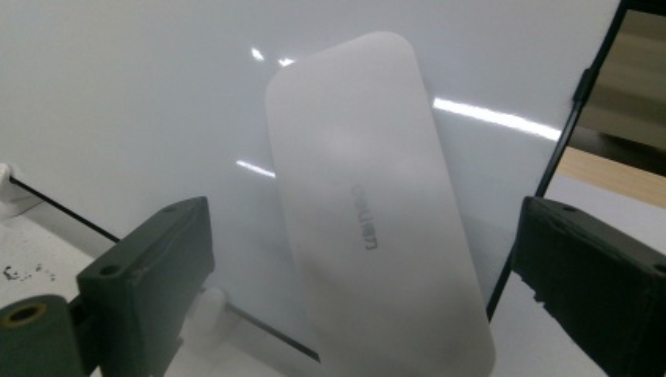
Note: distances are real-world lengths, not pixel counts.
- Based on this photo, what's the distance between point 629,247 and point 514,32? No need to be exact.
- 10 centimetres
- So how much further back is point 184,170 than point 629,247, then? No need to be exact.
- 10 centimetres
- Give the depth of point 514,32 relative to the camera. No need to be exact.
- 13 centimetres
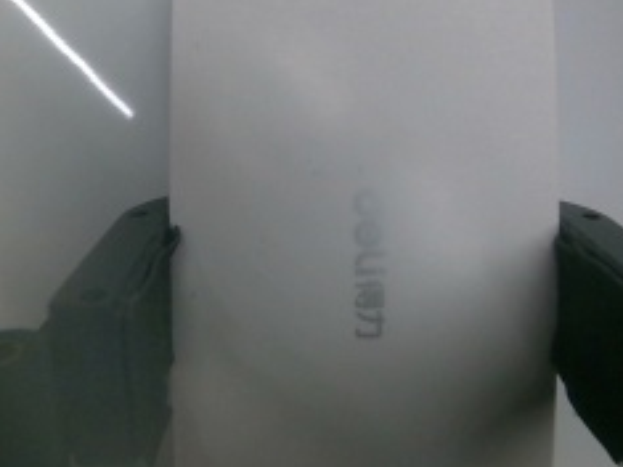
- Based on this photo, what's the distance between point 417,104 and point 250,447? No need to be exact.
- 6 centimetres
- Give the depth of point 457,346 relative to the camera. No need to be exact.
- 9 centimetres
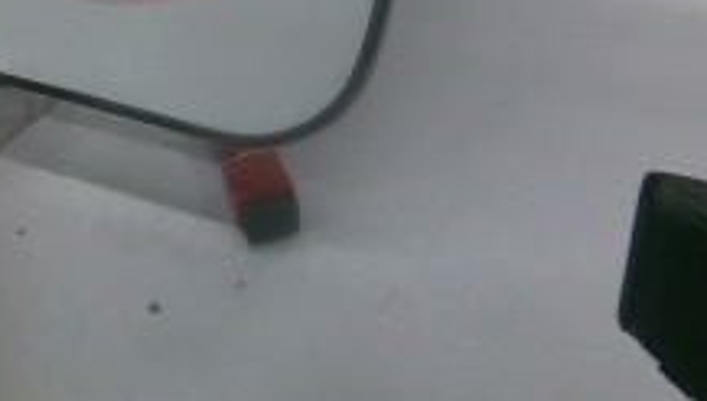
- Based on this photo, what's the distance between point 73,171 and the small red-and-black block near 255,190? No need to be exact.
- 6 centimetres
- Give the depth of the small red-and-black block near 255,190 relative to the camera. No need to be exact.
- 18 centimetres
